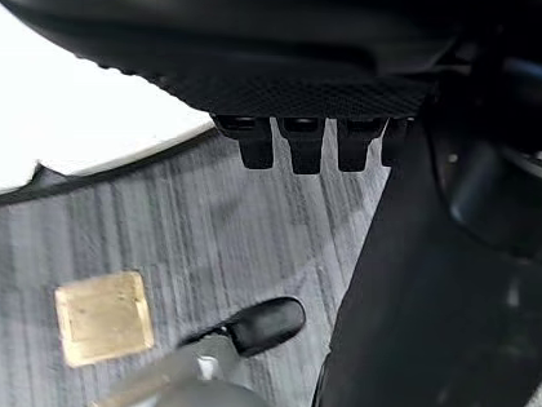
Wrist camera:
I'm checking: point (328, 368) further than 2 inches from the camera? Answer yes or no.
Answer: yes
Give the 3D distance separating point (231, 266) and point (328, 393). Report lengths in inches.
Answer: 23.0 inches
How far is point (262, 194) located from point (225, 206) in inches?
Answer: 2.5 inches
So how much further back is point (262, 194) than point (409, 392), then in inches?
Answer: 24.3 inches
So how far away from us is point (225, 206) in this picture in inches?
Answer: 26.6 inches
